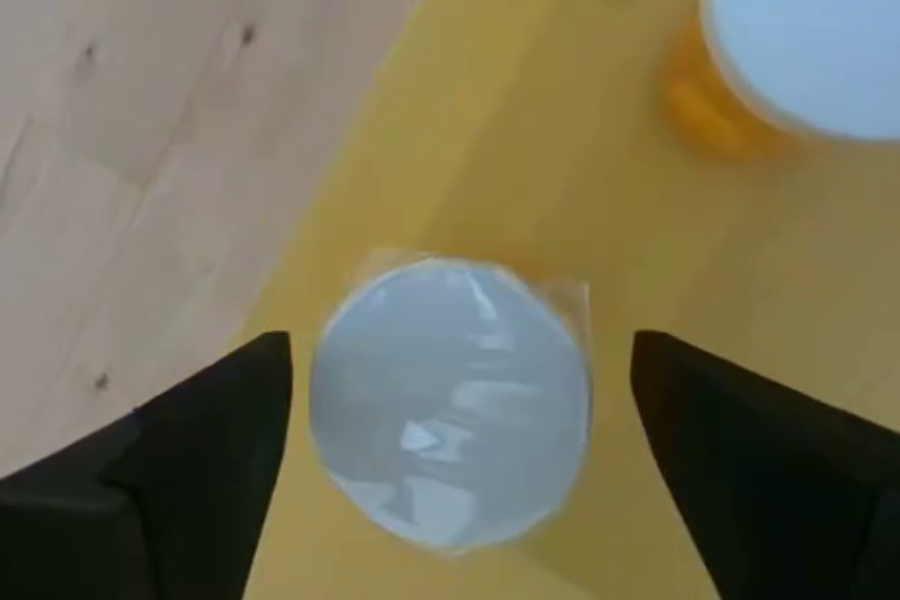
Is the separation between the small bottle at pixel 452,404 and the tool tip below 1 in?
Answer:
yes
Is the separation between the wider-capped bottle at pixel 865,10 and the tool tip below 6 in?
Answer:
yes
